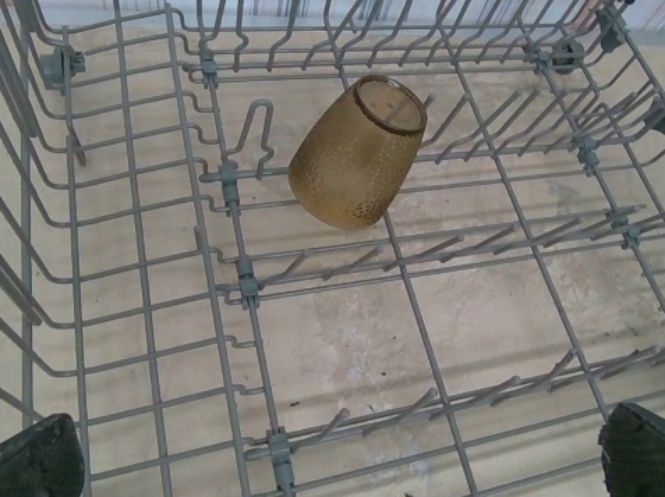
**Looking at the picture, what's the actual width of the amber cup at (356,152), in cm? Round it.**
7

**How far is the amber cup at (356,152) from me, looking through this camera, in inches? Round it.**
13

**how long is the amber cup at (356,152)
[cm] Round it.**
10

